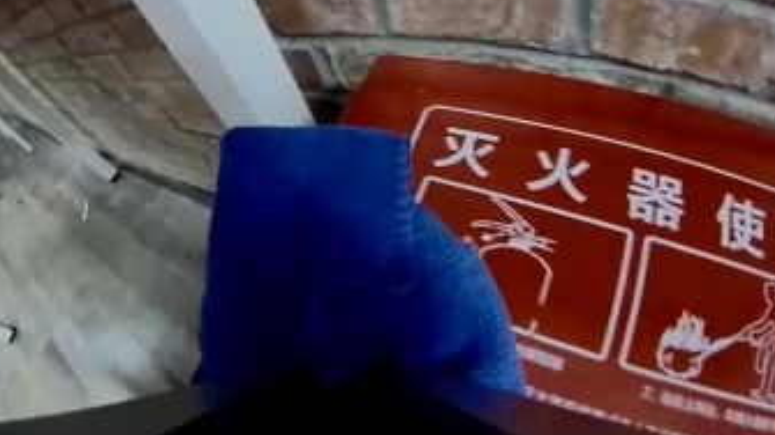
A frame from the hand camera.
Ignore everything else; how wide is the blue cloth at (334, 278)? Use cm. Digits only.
9.2
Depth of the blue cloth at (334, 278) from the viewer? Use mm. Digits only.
107
